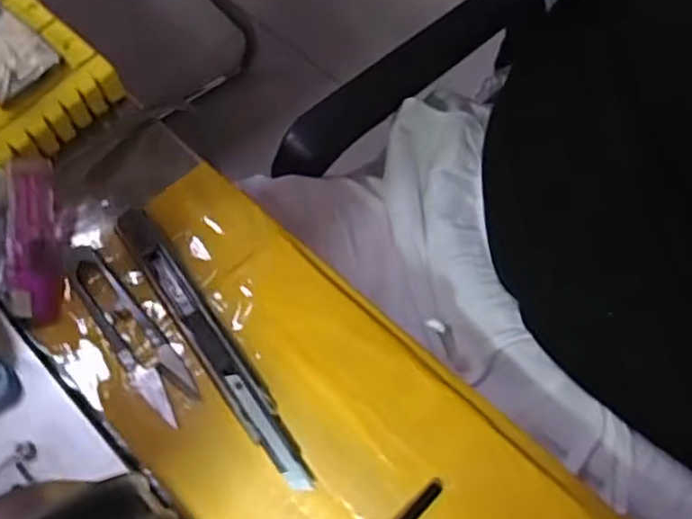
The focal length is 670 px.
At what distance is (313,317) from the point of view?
33.3 centimetres

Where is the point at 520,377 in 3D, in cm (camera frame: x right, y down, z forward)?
(9.7, 6.5, 38.7)

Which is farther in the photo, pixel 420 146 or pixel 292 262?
pixel 420 146

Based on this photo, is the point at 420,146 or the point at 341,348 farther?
the point at 420,146

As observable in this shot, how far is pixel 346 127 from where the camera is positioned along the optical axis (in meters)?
0.517

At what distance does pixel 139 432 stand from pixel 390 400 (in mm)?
116

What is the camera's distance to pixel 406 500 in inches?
12.11

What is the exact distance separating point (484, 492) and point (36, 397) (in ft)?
0.672

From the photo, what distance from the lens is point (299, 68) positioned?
1273mm

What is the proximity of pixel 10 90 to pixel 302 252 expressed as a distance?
0.175 metres

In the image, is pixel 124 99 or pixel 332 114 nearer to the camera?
pixel 124 99

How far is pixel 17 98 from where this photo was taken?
34.5 centimetres

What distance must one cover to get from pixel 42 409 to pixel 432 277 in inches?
9.23

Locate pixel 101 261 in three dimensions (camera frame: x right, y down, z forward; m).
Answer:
(-0.123, 0.001, 0.338)

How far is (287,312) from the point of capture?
0.332 meters

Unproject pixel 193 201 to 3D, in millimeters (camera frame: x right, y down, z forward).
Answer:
(-81, -31, 355)

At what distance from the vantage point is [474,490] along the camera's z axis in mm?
312

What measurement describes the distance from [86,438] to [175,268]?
0.280ft

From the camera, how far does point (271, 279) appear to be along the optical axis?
13.22 inches

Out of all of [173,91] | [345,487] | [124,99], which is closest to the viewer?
[345,487]

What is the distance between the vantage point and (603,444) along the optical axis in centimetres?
37.4

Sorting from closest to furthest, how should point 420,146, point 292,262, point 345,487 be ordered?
1. point 345,487
2. point 292,262
3. point 420,146

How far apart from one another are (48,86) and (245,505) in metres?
0.234
